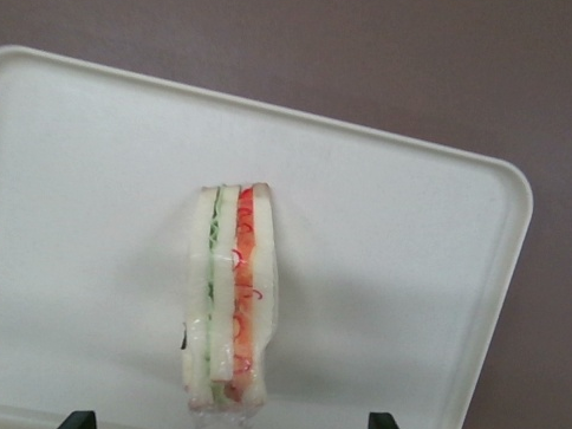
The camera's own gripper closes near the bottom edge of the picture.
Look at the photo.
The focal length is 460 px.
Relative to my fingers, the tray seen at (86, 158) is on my left.
